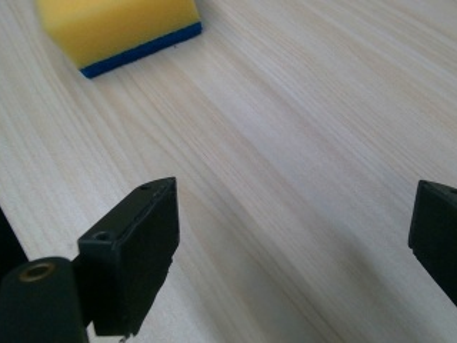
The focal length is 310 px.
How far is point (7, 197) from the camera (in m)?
0.144
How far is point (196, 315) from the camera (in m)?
0.123
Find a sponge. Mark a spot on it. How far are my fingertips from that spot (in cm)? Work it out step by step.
Where the fingertips would meet: at (288, 189), depth: about 11.2 cm
Sponge: at (107, 32), depth: about 14.8 cm
Forward = object depth - fingertip depth = 14.8 - 11.2 = 3.6 cm
Right of the fingertips: about -8.4 cm
Down from the fingertips: about -7.3 cm
Straight-line distance = sqrt(forward^2 + right^2 + down^2) = sqrt(3.6^2 + (-8.4)^2 + (-7.3)^2) = 11.7 cm
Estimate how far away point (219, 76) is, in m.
0.164
